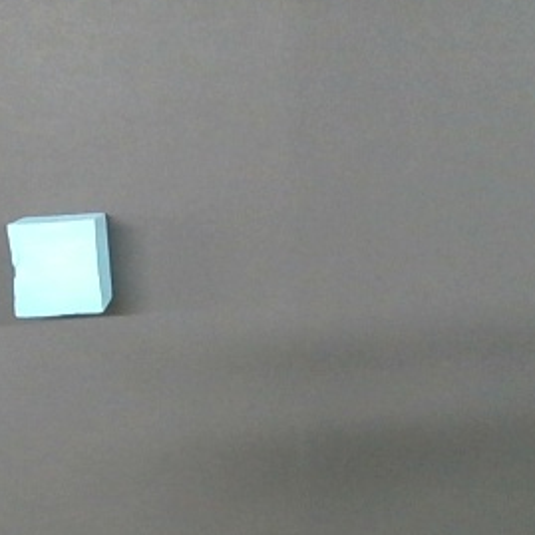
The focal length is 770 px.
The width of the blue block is 0.061 m.
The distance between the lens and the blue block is 0.501 m.
